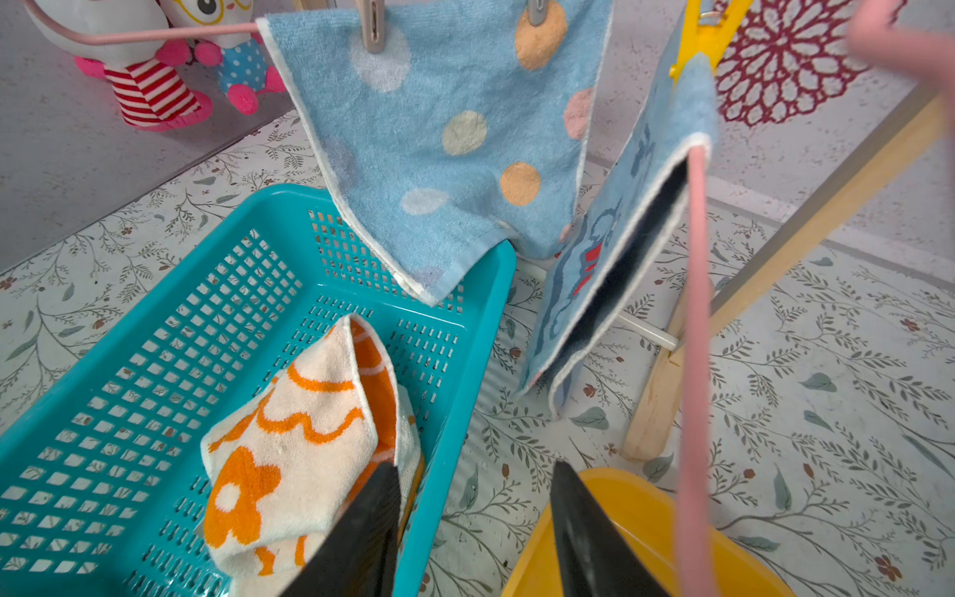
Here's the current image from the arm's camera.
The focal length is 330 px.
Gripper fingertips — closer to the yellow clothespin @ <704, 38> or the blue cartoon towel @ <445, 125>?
the yellow clothespin

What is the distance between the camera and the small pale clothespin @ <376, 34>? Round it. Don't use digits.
eight inches

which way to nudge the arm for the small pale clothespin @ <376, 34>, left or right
left

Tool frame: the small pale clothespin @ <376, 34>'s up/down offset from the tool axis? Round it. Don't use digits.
up by five inches

